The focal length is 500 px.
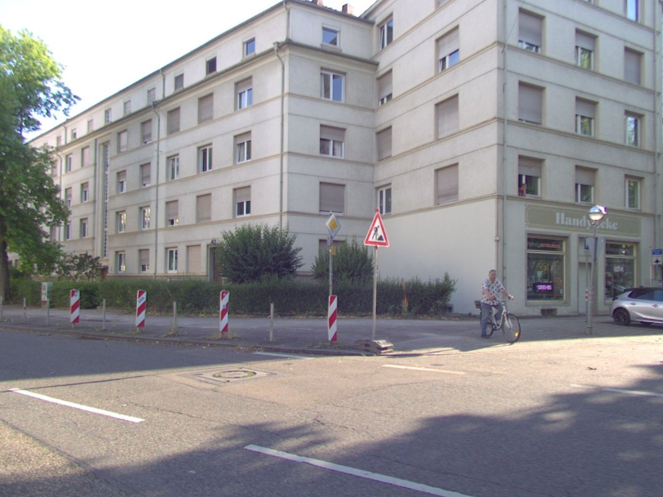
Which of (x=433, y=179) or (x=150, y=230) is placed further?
(x=150, y=230)

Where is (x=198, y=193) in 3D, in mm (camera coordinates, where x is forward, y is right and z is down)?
(31022, -8234, -3333)

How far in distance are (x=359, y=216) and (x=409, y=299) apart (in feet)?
31.7

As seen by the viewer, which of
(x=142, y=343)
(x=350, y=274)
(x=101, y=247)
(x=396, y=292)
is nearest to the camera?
(x=142, y=343)

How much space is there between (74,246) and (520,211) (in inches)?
1496

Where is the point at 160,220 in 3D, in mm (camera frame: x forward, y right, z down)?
(34026, -11720, -1828)

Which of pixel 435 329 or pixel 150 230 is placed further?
pixel 150 230

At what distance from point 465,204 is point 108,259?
29.2 metres

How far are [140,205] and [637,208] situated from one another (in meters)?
30.8

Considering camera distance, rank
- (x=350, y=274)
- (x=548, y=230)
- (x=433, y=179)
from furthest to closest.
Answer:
(x=433, y=179) → (x=548, y=230) → (x=350, y=274)

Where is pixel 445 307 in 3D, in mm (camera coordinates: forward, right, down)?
(19124, 4320, 2177)

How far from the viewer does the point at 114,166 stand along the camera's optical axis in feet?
128

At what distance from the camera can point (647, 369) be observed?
8.41m

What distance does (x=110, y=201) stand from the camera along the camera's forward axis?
3912cm

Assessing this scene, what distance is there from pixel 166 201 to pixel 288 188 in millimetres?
11897

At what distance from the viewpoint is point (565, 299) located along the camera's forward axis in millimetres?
22077

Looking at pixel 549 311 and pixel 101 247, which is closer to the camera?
pixel 549 311

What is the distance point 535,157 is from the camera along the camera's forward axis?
840 inches

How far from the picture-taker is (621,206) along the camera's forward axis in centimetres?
2402

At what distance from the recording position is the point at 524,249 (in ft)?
67.8

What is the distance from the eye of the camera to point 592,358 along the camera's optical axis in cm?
975

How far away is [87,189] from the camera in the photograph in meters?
42.6

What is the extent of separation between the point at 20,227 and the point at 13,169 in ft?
12.6
